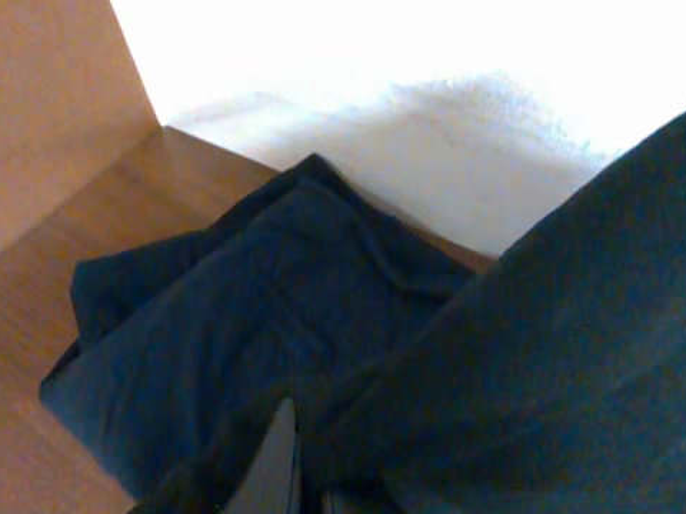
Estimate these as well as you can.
* **range to the navy garment at (246, 327):** 12.8 in
* **more remote of the surface at (302, 360) and the surface at (373, 240):** the surface at (373, 240)
* **the surface at (176, 431) depth estimate:** 11.4 in
* **the surface at (292, 290) depth value:** 13.5 in
* **distance camera to the surface at (390, 179):** 15.6 in
* **the surface at (147, 67) depth:** 18.7 in
* **camera-to-surface at (200, 196) distance:** 18.1 in
* **the surface at (147, 67) to the surface at (373, 240) dist:** 12.2 in
